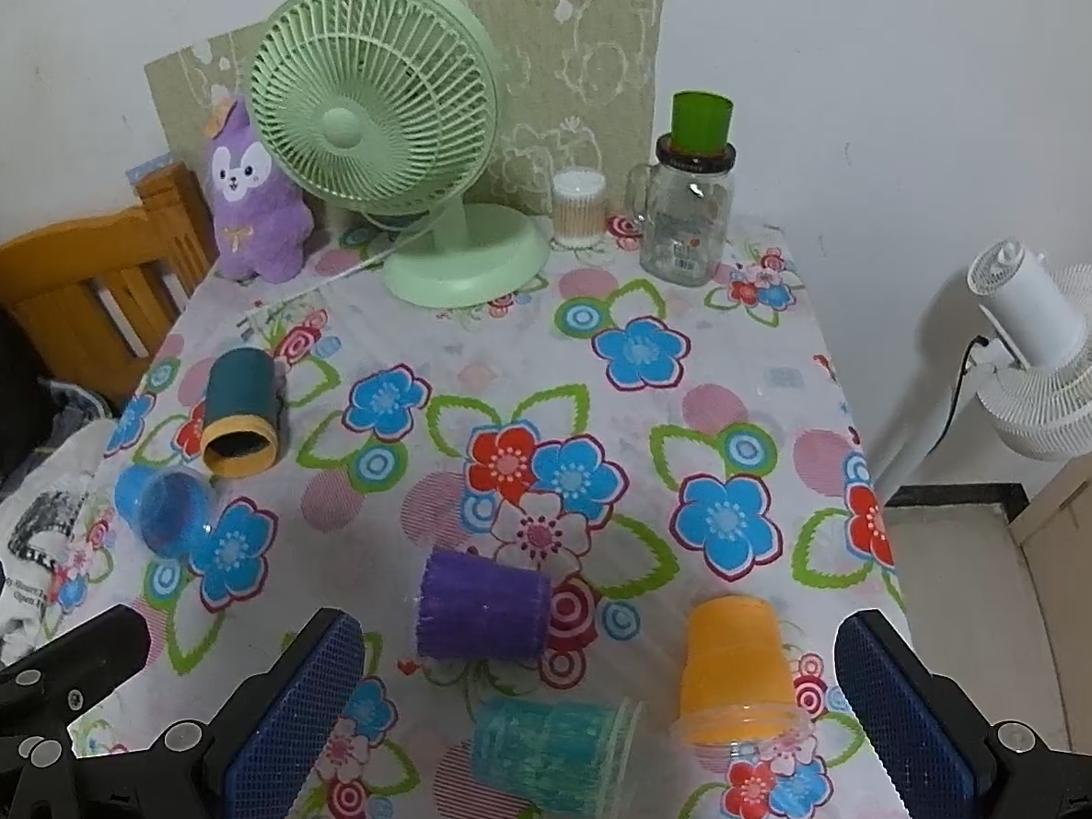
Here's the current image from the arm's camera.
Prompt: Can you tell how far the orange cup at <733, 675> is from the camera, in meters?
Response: It's 0.272 meters away.

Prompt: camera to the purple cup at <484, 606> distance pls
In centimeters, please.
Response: 29.3 centimeters, roughly.

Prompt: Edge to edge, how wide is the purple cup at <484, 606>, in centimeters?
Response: I'd estimate 7.3 centimeters.

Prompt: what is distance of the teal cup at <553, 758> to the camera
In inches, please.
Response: Roughly 9.6 inches from the viewpoint.

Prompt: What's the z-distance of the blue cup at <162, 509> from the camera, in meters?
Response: It's about 0.348 meters away.

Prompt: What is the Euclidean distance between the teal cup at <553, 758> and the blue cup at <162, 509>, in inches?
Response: They're about 13.9 inches apart.

